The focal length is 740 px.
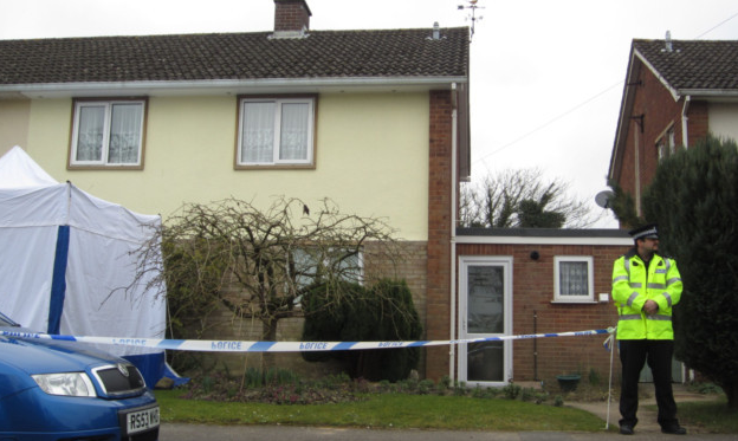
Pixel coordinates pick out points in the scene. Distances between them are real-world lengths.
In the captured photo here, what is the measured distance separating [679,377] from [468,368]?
3472 millimetres

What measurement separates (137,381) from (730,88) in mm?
11800

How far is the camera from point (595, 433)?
7.13 metres

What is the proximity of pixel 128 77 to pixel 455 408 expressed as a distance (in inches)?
348

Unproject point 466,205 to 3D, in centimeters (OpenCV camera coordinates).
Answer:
(432, -68, 3266)

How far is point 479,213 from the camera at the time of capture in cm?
3237

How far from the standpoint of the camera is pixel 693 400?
9.89 m

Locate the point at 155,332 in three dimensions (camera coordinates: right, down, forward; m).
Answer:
(-3.11, 1.64, 10.83)

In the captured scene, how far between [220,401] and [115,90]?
278 inches

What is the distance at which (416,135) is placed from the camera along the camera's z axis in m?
12.6

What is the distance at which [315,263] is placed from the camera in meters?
9.40

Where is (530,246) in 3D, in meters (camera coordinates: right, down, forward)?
(2.74, 0.44, 12.51)

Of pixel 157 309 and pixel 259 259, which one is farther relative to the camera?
pixel 157 309

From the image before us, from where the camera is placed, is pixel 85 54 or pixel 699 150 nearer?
pixel 699 150

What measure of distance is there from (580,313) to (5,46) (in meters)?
13.2

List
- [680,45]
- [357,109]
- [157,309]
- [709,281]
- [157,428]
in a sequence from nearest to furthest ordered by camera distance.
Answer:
[157,428] < [709,281] < [157,309] < [357,109] < [680,45]

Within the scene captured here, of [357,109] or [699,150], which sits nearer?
[699,150]

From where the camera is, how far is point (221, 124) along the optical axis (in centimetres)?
1326

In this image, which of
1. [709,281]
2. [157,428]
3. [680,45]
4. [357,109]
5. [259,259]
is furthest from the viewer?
[680,45]

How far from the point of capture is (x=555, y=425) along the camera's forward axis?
7446 mm

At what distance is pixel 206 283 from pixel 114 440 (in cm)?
404

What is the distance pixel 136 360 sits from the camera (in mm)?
9875

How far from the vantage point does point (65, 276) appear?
8.87 m
